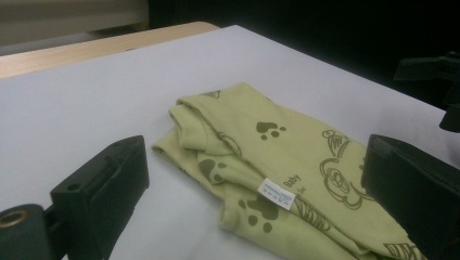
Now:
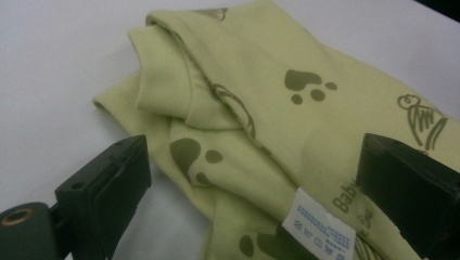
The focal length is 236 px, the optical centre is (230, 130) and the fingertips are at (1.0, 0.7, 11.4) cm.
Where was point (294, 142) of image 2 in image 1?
[263, 158]
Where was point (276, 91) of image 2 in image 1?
[252, 133]
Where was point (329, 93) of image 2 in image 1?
[281, 133]
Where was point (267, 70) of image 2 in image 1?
[246, 123]
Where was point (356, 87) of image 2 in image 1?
[297, 128]
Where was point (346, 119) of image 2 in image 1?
[292, 145]
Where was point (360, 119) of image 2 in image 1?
[300, 145]
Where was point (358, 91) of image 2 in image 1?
[299, 130]
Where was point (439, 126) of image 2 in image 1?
[344, 145]
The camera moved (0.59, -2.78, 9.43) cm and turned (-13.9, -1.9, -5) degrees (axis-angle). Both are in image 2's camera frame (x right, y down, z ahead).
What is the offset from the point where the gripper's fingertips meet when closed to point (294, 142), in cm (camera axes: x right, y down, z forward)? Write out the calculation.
In image 1: (263, 158)
Lens distortion: small
Corrected for the turn = (263, 158) rotated by (13.9, 1.9, 5) degrees = (271, 104)
Parallax in y = 104 - 142 = -38 px
Pixels from centre = 104 - 130 = -26 px
Depth = (focal length * move down - pixels from centre * move ahead) / parallax = (236 * (-2.78) - (-26) * 9.43) / (-38) = (-656.08 - (-245.18)) / (-38) = -410.9 / (-38) = 10.8 cm
Right of the camera = (x - centre x) * depth / focal length = (294 - 230) * 10.8 / 236 = 2.9 cm
Down from the camera = (y - centre y) * depth / focal length = (142 - 130) * 10.8 / 236 = 0.5 cm
Offset = (right, down, depth) - fingertips = (2.9, 0.5, 10.8) - (1.0, 0.7, 11.4) = (1.9, -0.2, -0.6) cm
Between the fingers? yes
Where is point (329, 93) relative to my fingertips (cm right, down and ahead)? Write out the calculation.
In image 1: (281, 133)
Lens distortion: small
Corrected for the turn = (281, 133) rotated by (13.9, 1.9, 5) degrees = (293, 80)
Parallax in x = 293 - 329 = -36 px
Pixels from centre = 293 - 230 = 63 px
Depth = (focal length * move right - pixels from centre * move ahead) / parallax = (236 * 0.59 - 63 * 9.43) / (-36) = (139.24 - 594.09) / (-36) = -454.85 / (-36) = 12.6 cm
Right of the camera = (x - centre x) * depth / focal length = (329 - 230) * 12.6 / 236 = 5.3 cm
Down from the camera = (y - centre y) * depth / focal length = (93 - 130) * 12.6 / 236 = -2.0 cm
Offset = (right, down, depth) - fingertips = (5.3, -2.0, 12.6) - (1.0, 0.7, 11.4) = (4.3, -2.7, 1.2) cm
Between the fingers? no
